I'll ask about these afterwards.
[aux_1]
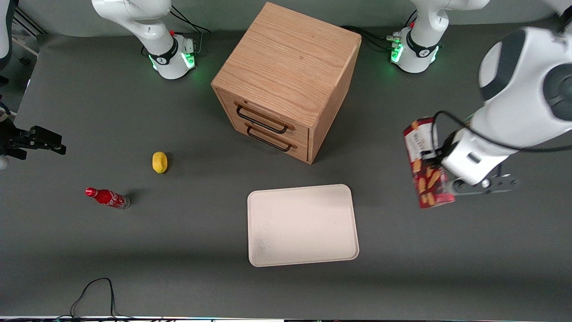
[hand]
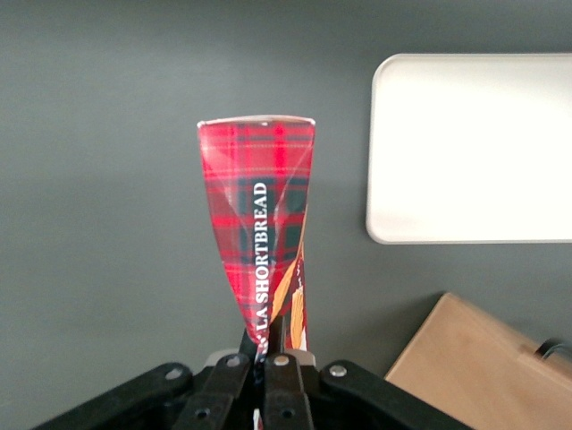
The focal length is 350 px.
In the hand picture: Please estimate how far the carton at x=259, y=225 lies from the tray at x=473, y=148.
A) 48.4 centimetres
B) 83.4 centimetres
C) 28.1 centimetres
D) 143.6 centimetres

A)

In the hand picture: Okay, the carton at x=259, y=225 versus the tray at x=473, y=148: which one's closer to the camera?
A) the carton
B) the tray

A)

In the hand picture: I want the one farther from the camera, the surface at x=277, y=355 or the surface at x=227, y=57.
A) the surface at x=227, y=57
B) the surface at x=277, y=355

A)

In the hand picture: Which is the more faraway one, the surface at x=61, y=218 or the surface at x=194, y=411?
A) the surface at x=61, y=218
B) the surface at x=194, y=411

A)

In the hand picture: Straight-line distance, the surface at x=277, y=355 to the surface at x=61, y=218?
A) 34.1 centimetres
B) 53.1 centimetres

B)

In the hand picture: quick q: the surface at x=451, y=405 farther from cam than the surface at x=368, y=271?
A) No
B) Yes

A)

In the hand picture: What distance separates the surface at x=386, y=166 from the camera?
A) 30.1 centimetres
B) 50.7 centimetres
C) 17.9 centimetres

B)

